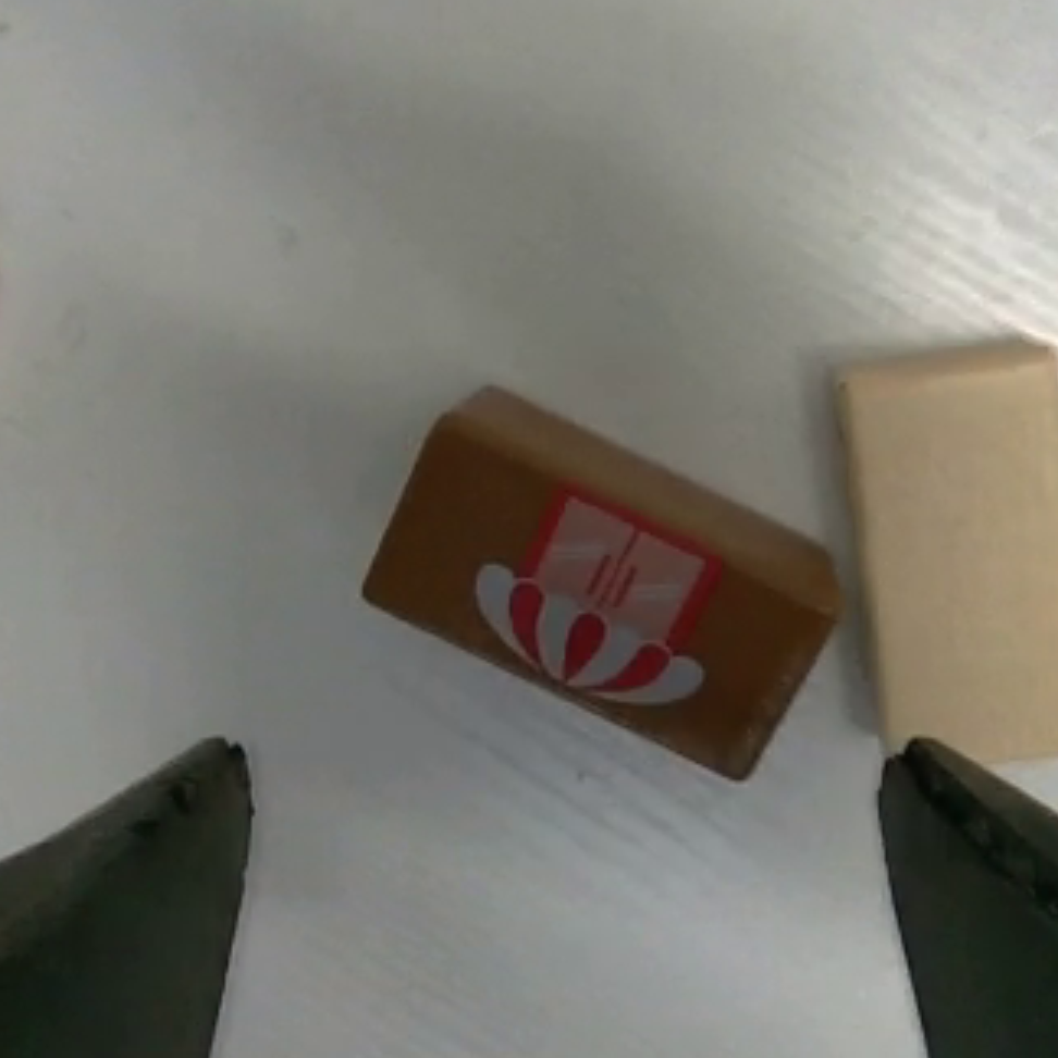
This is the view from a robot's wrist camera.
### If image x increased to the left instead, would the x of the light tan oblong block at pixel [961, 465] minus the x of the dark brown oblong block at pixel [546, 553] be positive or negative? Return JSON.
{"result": "negative"}

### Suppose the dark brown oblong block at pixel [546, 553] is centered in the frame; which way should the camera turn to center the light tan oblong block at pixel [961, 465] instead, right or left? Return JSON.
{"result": "right"}

